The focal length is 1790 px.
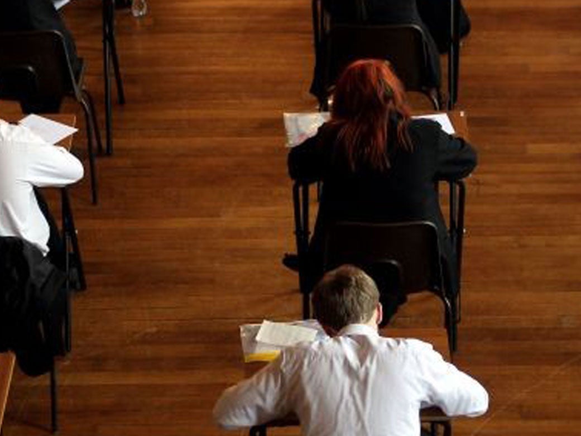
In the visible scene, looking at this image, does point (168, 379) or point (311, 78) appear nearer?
point (168, 379)

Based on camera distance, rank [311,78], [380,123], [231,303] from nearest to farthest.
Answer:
[380,123] → [231,303] → [311,78]

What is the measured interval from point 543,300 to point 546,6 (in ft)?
7.60

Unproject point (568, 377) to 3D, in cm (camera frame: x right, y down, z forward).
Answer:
(97, 56, 625)

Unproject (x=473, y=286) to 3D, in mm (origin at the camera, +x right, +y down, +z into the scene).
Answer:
(689, 257, 6735)

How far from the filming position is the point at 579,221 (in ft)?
23.1

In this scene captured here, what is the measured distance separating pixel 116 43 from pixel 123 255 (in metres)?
1.73

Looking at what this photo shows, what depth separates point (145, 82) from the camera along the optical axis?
8.11 metres

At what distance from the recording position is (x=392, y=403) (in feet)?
15.1

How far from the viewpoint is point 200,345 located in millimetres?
6487

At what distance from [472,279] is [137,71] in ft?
7.19

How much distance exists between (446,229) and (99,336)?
4.52 ft

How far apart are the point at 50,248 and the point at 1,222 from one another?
0.44 meters

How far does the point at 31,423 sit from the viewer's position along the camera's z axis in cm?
614

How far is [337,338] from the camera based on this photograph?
4.68m

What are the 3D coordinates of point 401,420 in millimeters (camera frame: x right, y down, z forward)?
(286, 519, 4621)

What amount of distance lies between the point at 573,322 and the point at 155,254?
1.64 m

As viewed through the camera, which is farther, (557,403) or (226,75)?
(226,75)

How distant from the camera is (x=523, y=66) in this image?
26.6 ft

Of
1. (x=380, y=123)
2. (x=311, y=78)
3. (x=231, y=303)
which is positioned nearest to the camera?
(x=380, y=123)

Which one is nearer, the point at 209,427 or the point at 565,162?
the point at 209,427

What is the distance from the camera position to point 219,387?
6.26 metres

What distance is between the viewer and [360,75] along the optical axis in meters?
5.63
